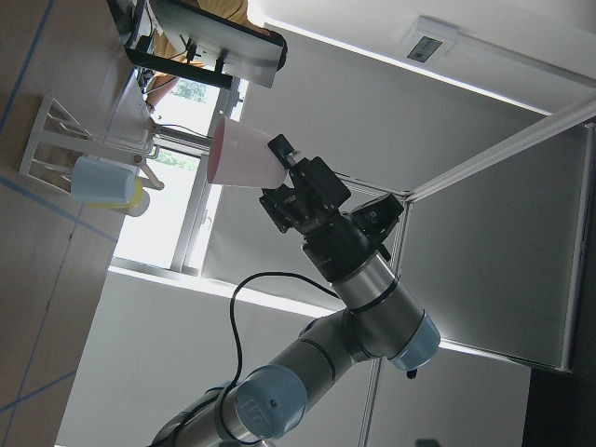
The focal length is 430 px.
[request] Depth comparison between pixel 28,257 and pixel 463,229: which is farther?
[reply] Pixel 463,229 lies farther out.
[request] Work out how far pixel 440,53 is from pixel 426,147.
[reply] Just about 0.60 m.
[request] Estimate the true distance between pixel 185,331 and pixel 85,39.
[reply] I'd say 1.95 m.
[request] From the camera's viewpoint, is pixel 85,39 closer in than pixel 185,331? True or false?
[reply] True.
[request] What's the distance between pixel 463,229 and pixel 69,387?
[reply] About 2.42 m.
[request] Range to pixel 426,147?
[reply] About 2.90 m from the camera.
